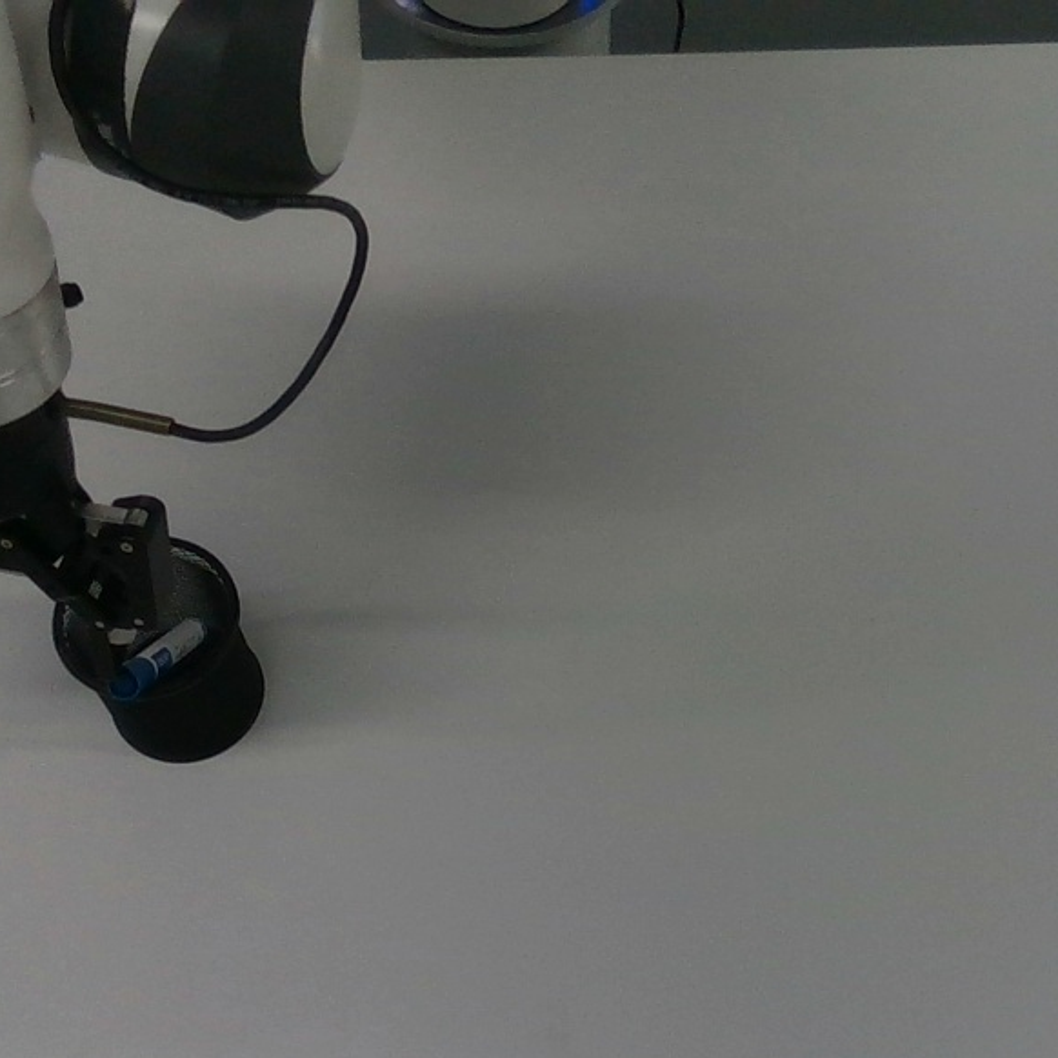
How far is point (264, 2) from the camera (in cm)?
55.2
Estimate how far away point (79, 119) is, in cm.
57.5
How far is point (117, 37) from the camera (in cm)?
55.6
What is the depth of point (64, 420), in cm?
65.5
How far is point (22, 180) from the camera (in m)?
0.552
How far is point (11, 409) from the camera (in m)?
0.604
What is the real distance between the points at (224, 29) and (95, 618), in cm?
27.5
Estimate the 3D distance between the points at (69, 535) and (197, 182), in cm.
17.1
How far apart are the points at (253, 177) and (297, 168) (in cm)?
1.6
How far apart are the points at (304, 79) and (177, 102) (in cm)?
4.4
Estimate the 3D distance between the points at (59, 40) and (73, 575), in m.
0.232
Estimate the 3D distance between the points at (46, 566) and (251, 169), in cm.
20.7
